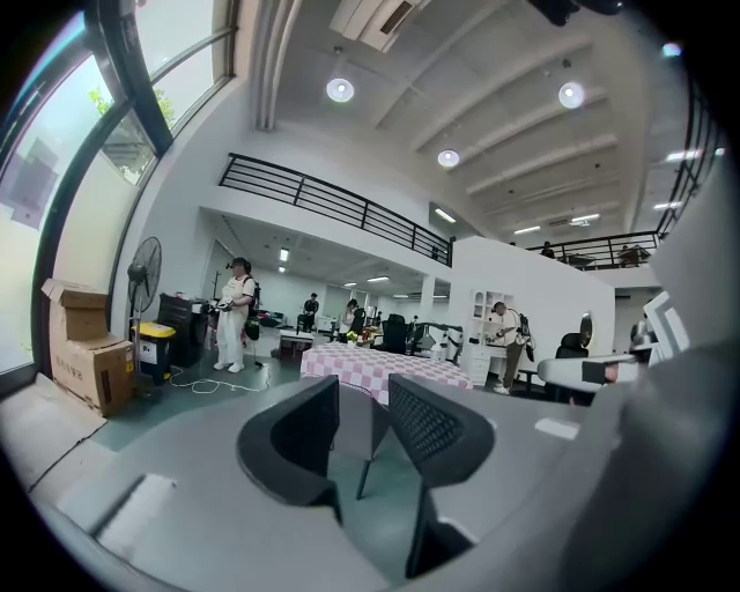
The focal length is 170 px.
- Taking depth into account, what's the distance between point <400, 332> and point <261, 221>, in m?
- 3.20 metres
- Give me the depth of point <223, 298>. Use m.
- 1.83 metres
- What's the camera's distance to point <261, 221>, in m?
- 2.69 metres
- For this image, determine the depth of point <275, 382>. Use m.
- 1.98 metres
- What's the camera's distance to point <288, 163>, in m?
- 3.01 metres
- Quick one: depth of point <508, 274>, in m?
- 3.20 metres
- Taking depth into account, what's the distance between point <275, 382> and point <288, 163>, in m?
- 4.07 metres
- Guess how far point <400, 332> is from the lens. Use m.
- 3.09 metres
